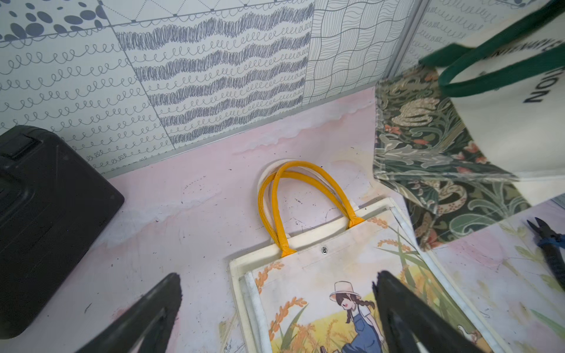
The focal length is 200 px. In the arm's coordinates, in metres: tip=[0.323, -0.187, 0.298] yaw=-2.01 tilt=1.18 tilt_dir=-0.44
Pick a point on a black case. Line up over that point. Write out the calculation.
Black case: pixel (45, 214)
Going straight down, the gripper lands at: (277, 330)
Error right in the picture ≈ -0.340 m
Error up in the picture ≈ 0.121 m
Picture right, in the arm's axes = (cos(yaw), sin(yaw)) = (cos(-2.01), sin(-2.01)) = (-0.425, -0.905)
Picture up, in the arm's axes = (-sin(yaw), cos(yaw)) = (0.905, -0.425)
Move = error right × picture right + error up × picture up = -0.340 × (-0.425, -0.905) + 0.121 × (0.905, -0.425) = (0.254, 0.256) m
New position = tip + move = (0.323, -0.187) + (0.254, 0.256) = (0.577, 0.069) m
Length of the move = √(0.254² + 0.256²) = 0.361 m
Lined up to begin with (within 0.02 m)? 0.361 ≥ 0.02, so no
